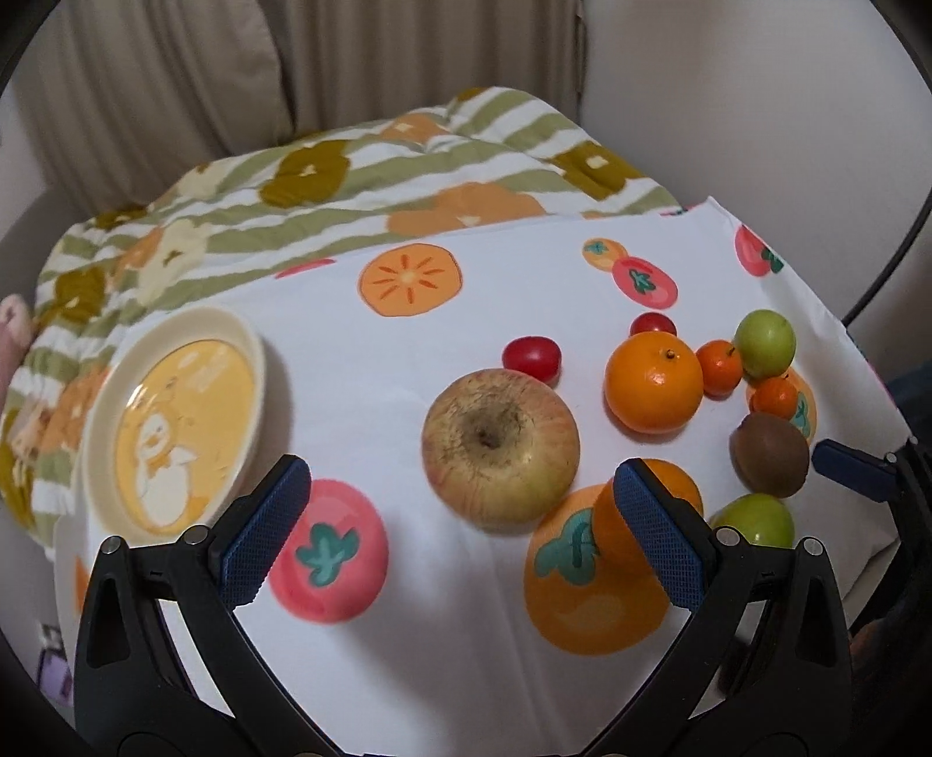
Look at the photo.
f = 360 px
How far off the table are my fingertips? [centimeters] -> 6.6 cm
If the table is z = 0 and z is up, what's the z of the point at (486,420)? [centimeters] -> 5.5 cm
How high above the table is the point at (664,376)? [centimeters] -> 4.5 cm
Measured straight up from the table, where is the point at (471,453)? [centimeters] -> 5.3 cm
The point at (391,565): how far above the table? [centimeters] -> 0.0 cm
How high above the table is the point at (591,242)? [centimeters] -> 0.0 cm
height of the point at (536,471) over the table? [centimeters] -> 5.0 cm
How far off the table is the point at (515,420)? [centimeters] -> 5.5 cm
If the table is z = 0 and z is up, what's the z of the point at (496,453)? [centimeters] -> 5.3 cm
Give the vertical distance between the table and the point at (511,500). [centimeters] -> 4.5 cm
